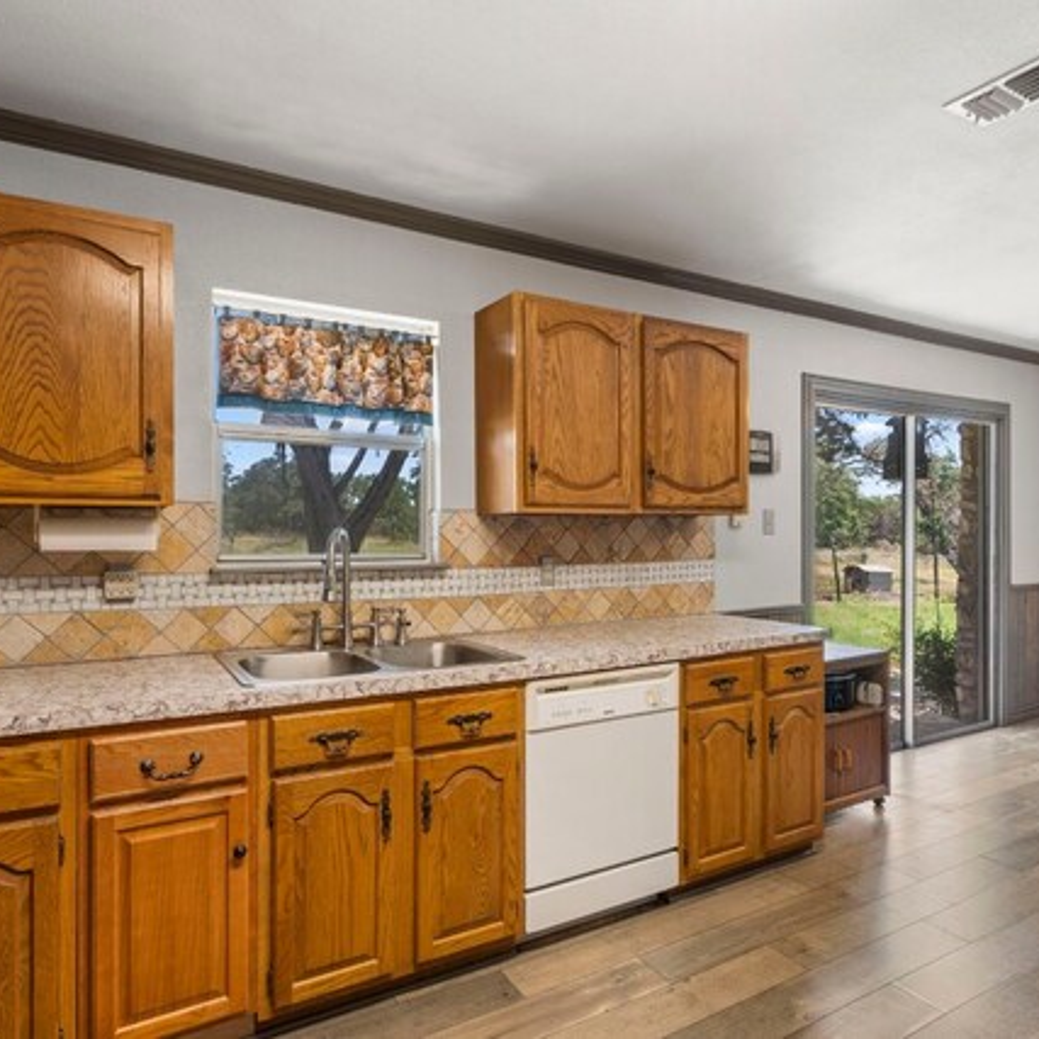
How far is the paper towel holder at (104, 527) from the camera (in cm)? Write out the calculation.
Edge pixels: (33, 530), (162, 530)
Physical size ≈ 35.8 cm
Apparent size = 162 − 33 = 129 px
Focal length ≈ 810 px
Depth = focal length × physical size ÷ apparent size = 810 × 35.8 ÷ 129 = 224.8 cm
